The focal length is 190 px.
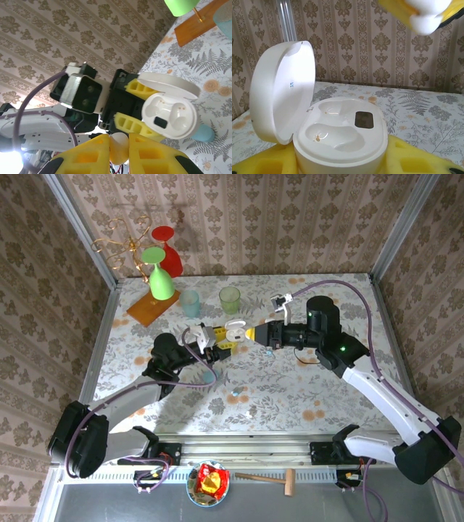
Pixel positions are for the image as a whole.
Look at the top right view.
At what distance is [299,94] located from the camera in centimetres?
10.1

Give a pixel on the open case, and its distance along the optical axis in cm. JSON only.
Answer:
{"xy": [342, 149], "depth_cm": 7.4}

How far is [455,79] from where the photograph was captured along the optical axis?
680 millimetres

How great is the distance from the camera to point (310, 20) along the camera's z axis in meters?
0.768

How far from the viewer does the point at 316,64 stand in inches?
33.78

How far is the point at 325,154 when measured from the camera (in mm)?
67

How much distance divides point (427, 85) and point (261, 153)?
2.401ft

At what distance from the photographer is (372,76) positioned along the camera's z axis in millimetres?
786

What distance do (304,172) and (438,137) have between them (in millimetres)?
472

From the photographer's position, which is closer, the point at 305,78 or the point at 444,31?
the point at 305,78

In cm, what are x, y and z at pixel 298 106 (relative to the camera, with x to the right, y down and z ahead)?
(-2.6, 1.0, 9.8)

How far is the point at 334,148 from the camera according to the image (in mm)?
76

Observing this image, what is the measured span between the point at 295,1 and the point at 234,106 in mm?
466

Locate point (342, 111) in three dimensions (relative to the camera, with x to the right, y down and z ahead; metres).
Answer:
(-0.003, 0.012, 0.096)

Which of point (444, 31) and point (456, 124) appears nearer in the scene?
point (456, 124)

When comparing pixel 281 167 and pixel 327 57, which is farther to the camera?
pixel 327 57

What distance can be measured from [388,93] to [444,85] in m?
0.212

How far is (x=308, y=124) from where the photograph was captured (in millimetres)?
84
